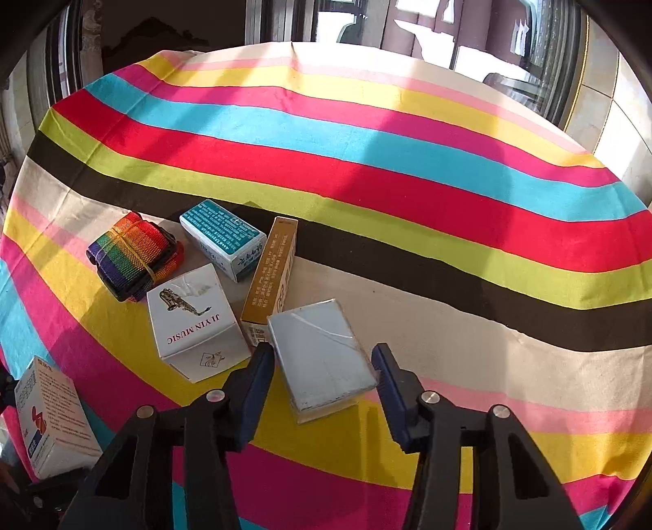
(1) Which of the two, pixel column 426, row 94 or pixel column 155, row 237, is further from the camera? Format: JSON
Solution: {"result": "pixel column 426, row 94"}
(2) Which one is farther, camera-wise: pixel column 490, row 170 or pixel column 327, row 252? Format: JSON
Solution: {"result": "pixel column 490, row 170"}
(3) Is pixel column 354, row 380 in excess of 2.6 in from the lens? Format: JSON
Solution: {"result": true}
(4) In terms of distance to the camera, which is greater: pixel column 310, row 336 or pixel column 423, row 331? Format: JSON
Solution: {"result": "pixel column 423, row 331"}
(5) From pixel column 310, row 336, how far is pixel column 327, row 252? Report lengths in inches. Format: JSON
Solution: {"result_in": 3.9}
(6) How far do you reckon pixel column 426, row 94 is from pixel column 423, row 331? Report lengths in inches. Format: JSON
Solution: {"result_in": 11.8}
